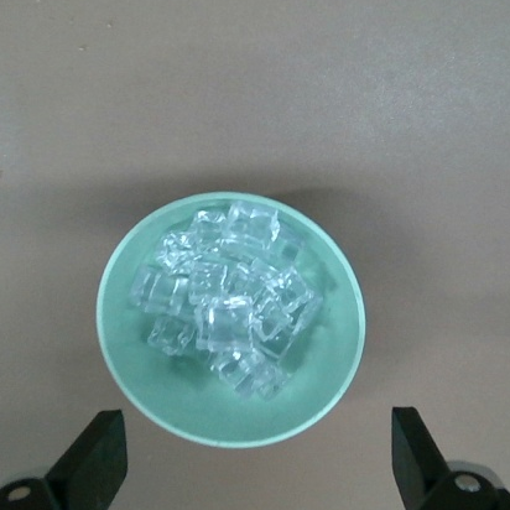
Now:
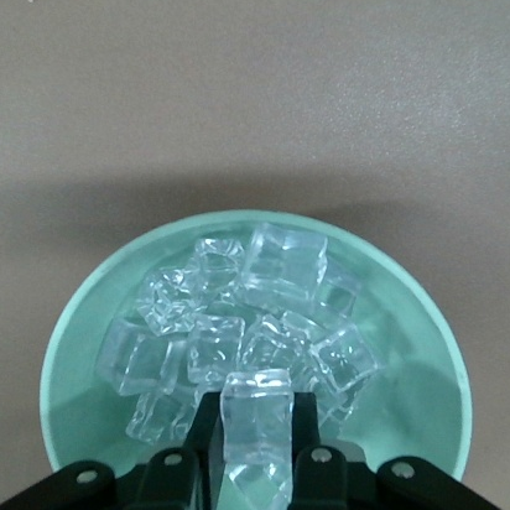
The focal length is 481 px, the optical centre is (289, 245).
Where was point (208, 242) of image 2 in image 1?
[202, 213]
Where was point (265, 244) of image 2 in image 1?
[239, 214]
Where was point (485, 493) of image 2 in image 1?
[397, 393]
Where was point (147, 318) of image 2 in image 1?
[162, 264]
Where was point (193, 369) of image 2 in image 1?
[192, 297]
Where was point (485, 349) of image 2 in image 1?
[395, 290]
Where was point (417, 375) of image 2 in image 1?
[337, 300]
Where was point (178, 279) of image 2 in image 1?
[183, 238]
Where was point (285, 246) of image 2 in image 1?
[251, 216]
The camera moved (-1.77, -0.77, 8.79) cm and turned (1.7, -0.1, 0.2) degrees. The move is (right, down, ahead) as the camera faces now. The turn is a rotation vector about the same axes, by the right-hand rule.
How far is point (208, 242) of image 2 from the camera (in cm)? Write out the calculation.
Same point in image 1: (202, 213)
Lens distortion: small
Corrected for the turn = (202, 213) rotated by (-1.7, 0.1, -0.2) degrees = (203, 228)
Parallax in y = 228 - 242 = -14 px
Pixels from centre = 228 - 245 = -17 px
Depth = (focal length × move down - pixels from centre × move ahead) / parallax = (481 × (-0.77) - (-17) × 8.79) / (-14) = (-370.37 - (-149.43)) / (-14) = -220.94 / (-14) = 15.8 cm
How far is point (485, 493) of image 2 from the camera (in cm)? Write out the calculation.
Same point in image 1: (397, 393)
Lens distortion: small
Corrected for the turn = (397, 393) rotated by (-1.7, 0.1, -0.2) degrees = (399, 408)
Parallax in x = 399 - 485 = -86 px
Pixels from centre = 399 - 289 = 110 px
Depth = (focal length × move right - pixels from centre × move ahead) / parallax = (481 × (-1.77) - 110 × 8.79) / (-86) = (-851.37 - 966.9) / (-86) = -1818.27 / (-86) = 21.1 cm
